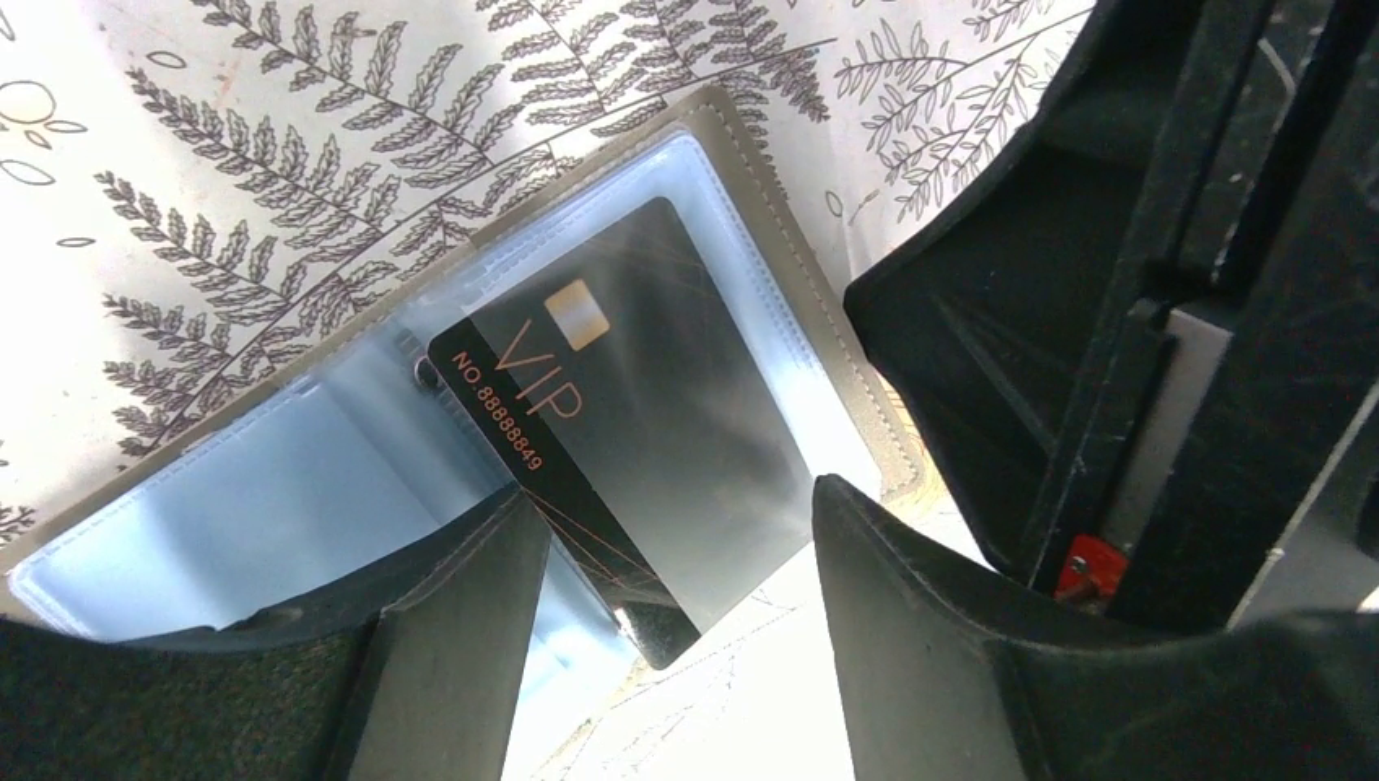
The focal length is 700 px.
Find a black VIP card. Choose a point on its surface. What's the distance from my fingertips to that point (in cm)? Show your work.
Where the fingertips would meet: at (682, 486), depth ≈ 14.9 cm
Black VIP card: at (600, 373), depth ≈ 13.3 cm
Ahead = object depth − fingertip depth = 13.3 − 14.9 = -1.6 cm
Right of the fingertips ≈ -1.5 cm
Down from the fingertips ≈ -2.3 cm
Total distance = √(ahead² + right² + down²) = √((-1.6)² + (-1.5)² + (-2.3)²) = 3.2 cm
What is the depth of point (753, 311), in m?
0.148
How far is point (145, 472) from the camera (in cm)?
13.0
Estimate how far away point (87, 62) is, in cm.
11.3
